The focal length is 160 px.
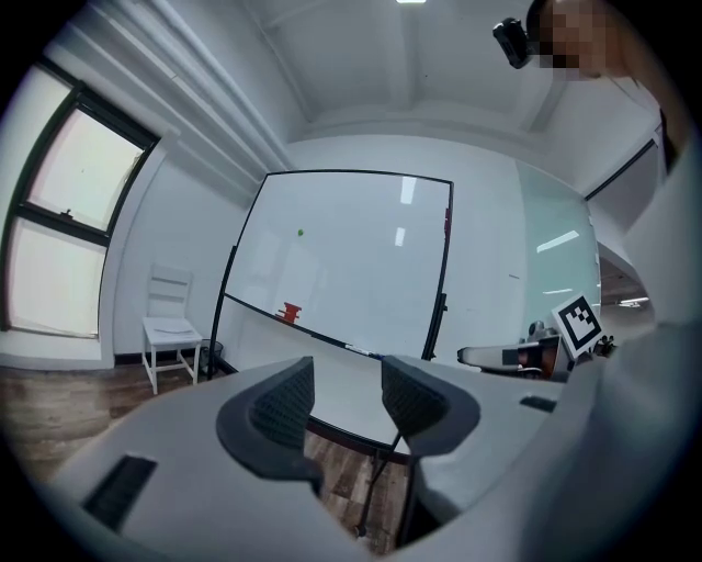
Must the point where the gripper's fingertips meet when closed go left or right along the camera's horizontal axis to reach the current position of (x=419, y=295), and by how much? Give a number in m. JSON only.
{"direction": "right", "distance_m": 0.287}

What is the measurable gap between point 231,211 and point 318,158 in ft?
3.283

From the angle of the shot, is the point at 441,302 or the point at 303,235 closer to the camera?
the point at 441,302

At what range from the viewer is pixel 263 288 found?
0.867 metres

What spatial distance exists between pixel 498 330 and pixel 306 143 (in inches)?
95.24

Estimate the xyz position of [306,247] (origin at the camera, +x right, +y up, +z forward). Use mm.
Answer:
(-227, 158, 844)

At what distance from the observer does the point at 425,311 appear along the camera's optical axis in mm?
653

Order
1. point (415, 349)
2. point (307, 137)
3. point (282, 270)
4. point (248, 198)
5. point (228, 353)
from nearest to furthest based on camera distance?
1. point (415, 349)
2. point (282, 270)
3. point (228, 353)
4. point (248, 198)
5. point (307, 137)

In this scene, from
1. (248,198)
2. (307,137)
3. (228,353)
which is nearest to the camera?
(228,353)

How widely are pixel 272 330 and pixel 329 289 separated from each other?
28.92 inches

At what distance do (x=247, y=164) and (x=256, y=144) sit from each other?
0.360 m

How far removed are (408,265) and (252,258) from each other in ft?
2.895

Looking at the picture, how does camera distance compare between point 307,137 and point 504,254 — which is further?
point 307,137

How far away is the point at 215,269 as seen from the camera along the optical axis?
1.336 meters

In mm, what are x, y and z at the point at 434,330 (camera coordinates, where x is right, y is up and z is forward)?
(352, -221, 627)

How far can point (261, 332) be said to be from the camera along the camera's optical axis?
3.936 ft

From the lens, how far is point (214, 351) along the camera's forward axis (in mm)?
920

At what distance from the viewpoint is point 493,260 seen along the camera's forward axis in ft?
2.888

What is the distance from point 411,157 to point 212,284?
214.1 centimetres

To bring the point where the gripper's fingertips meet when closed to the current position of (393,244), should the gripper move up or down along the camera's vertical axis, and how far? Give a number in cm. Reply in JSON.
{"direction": "up", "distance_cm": 20.7}

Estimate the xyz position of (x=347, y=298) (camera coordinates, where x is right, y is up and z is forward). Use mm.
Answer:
(-13, -92, 743)

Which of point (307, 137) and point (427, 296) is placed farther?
point (307, 137)

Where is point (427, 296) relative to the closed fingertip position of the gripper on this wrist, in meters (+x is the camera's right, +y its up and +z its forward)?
(0.319, -0.028, 0.553)

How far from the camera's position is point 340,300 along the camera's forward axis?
0.749 metres

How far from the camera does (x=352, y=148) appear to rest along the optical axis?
133.7cm

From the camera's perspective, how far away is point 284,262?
86.1cm

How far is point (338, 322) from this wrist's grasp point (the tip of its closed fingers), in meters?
0.642
